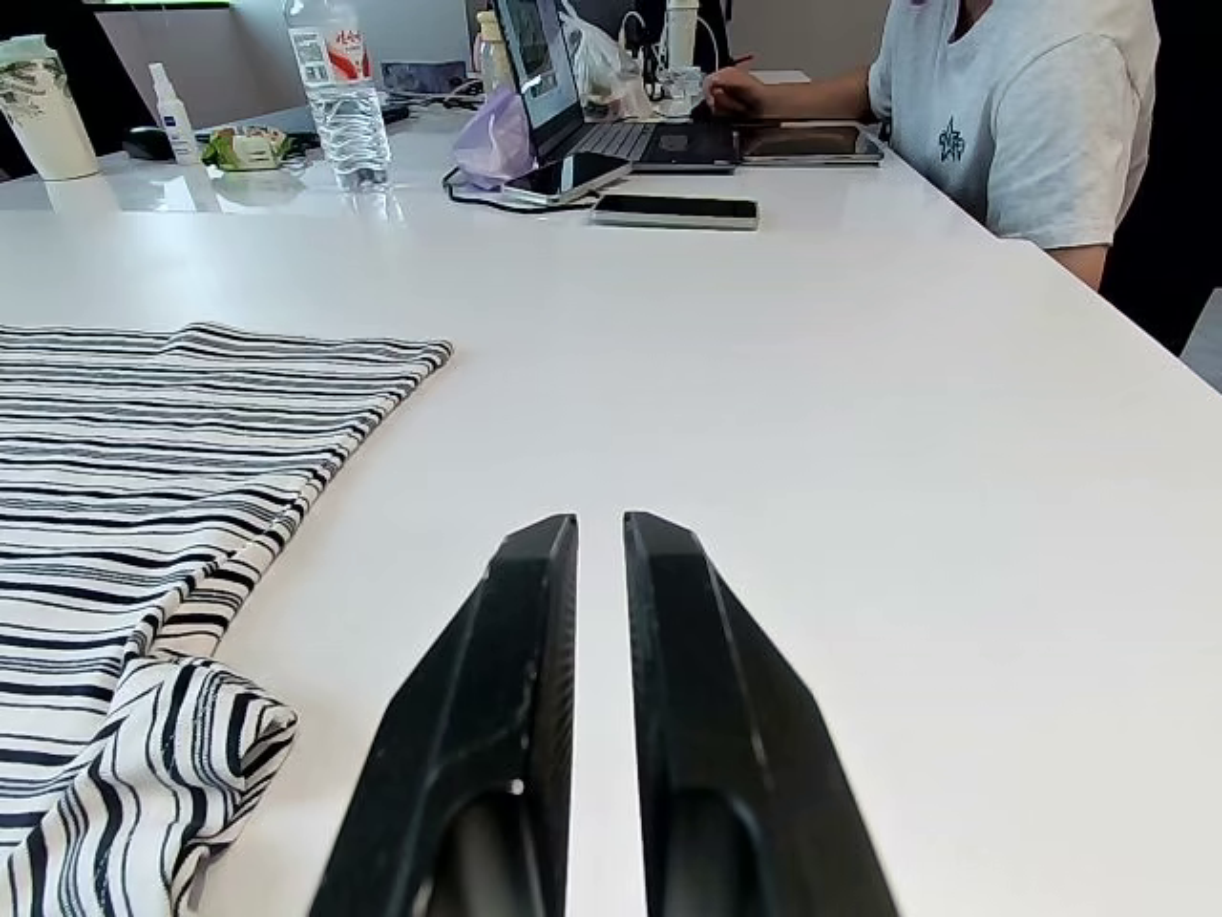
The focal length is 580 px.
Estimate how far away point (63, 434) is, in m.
0.283
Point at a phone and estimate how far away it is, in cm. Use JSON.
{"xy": [673, 213], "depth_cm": 55.9}
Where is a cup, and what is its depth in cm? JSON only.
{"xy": [42, 106], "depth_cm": 73.7}
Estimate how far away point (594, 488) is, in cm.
25.2
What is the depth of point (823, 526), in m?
0.232
